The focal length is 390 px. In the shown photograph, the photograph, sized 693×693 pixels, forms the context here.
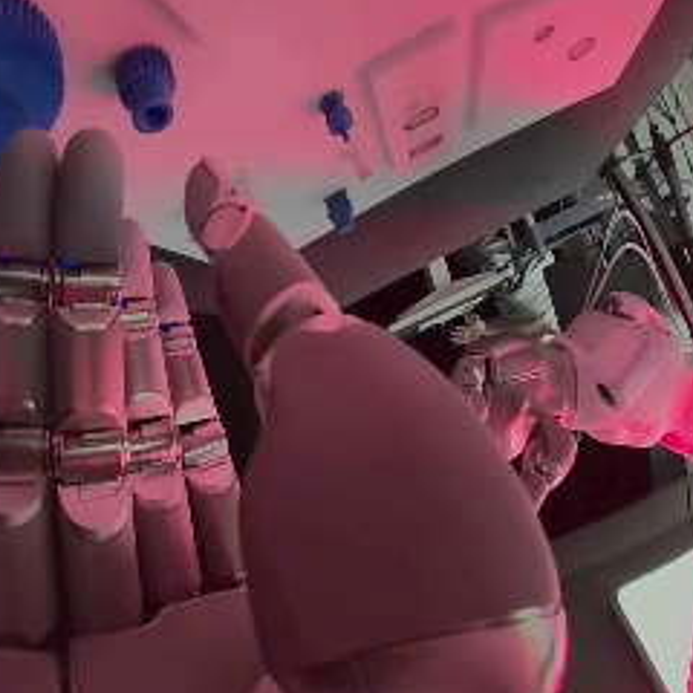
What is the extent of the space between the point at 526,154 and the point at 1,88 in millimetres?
440

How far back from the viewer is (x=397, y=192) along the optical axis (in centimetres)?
34.1

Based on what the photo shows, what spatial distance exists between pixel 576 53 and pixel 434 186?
0.568ft

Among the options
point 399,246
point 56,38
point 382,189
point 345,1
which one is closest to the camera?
point 56,38

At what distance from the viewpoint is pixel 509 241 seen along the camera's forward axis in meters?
1.654

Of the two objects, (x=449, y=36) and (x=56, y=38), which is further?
(x=449, y=36)

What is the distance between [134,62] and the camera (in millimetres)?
107

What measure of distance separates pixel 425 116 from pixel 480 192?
0.245m

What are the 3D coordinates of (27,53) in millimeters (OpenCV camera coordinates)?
(-85, -69, 72)

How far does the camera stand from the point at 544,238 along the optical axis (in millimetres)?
1341

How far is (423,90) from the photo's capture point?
201 millimetres

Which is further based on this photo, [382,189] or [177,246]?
[382,189]

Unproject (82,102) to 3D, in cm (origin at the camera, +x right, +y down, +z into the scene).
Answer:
(-9.6, -7.6, 11.3)

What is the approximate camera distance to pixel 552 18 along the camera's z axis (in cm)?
17.5

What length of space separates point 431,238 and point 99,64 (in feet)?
1.607

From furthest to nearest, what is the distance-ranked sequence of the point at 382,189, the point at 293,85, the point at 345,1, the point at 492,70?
the point at 382,189, the point at 492,70, the point at 293,85, the point at 345,1

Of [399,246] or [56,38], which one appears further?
[399,246]

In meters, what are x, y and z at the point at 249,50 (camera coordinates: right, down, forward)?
(-0.035, -0.096, 0.136)

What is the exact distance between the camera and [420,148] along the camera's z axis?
263 mm

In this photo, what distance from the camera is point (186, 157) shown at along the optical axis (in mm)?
176

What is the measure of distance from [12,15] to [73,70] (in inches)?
1.40

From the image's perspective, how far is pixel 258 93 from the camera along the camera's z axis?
0.531 ft

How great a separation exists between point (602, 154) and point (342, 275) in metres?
0.413
